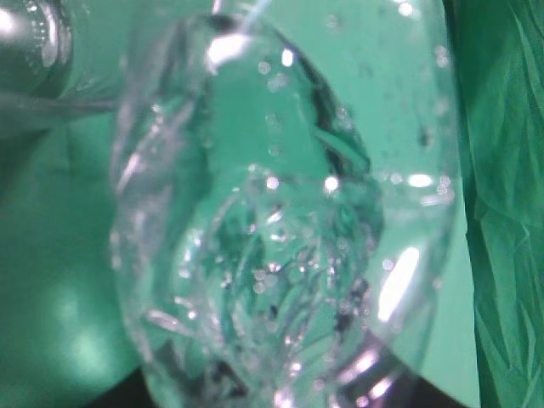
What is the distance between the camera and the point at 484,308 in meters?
0.402

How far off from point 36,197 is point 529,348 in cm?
41.2

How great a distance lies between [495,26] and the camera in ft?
1.253

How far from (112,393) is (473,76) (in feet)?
1.364

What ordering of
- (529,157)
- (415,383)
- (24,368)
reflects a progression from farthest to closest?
(529,157) > (24,368) > (415,383)

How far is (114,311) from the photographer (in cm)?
16.8

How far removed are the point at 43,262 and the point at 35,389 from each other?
0.043 m

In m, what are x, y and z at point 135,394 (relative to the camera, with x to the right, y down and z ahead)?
(-0.022, 0.032, 0.066)

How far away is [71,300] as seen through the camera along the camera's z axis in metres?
0.155

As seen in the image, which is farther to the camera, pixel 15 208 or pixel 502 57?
pixel 502 57

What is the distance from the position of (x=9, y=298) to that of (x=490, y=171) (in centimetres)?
38.9

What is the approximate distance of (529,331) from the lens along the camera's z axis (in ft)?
1.236

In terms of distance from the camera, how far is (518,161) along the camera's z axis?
14.85 inches

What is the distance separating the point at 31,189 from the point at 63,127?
2.7 centimetres

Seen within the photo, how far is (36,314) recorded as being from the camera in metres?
0.145

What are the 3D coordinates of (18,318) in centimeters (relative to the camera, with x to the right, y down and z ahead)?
(-8.6, 4.4, 14.1)

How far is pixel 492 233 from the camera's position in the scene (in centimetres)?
39.6

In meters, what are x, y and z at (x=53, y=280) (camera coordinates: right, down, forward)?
(-0.079, 0.033, 0.151)

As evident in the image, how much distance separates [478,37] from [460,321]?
0.861 feet

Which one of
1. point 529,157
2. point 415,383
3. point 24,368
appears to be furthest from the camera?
point 529,157

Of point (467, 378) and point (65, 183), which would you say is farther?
point (467, 378)

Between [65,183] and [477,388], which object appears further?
[477,388]

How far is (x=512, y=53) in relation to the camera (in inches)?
14.77
